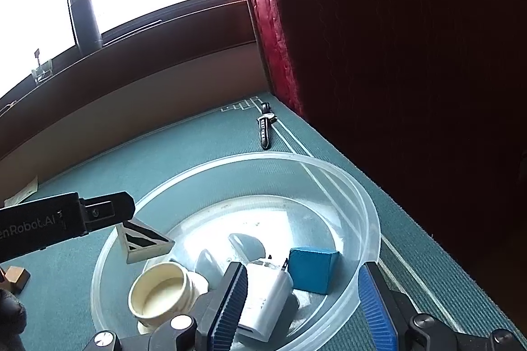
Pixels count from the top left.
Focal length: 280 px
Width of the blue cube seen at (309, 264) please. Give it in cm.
3 centimeters.

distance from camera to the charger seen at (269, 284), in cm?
16 centimeters.

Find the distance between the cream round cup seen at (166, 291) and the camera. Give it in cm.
18 centimeters.

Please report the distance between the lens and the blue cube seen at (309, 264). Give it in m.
0.18 meters.

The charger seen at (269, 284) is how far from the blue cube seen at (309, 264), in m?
0.03 meters.

